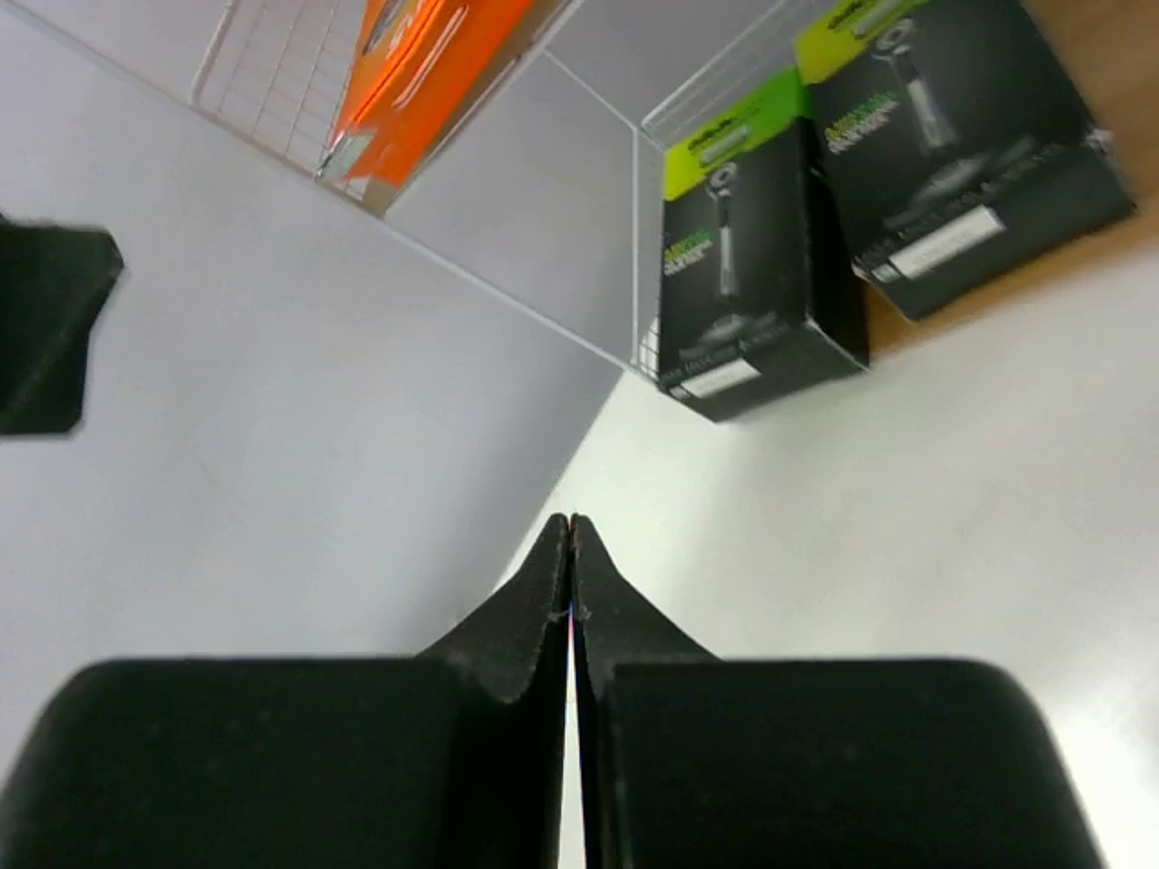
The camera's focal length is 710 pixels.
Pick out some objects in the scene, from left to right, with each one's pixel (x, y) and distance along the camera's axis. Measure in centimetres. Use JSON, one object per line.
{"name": "white wire rack", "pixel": [274, 73], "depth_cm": 28.3}
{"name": "orange box", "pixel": [415, 60], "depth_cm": 20.2}
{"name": "white wire rack", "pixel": [645, 361], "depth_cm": 39.4}
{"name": "black and green box", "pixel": [761, 301], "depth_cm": 35.3}
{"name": "black and green box", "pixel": [958, 151], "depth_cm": 29.5}

